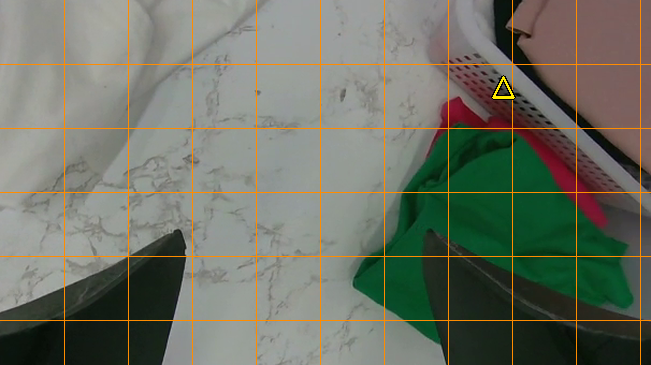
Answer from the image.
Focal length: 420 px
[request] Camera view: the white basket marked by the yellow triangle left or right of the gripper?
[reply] Right.
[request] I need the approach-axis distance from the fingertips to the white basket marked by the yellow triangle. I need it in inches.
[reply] ~8.5 inches.
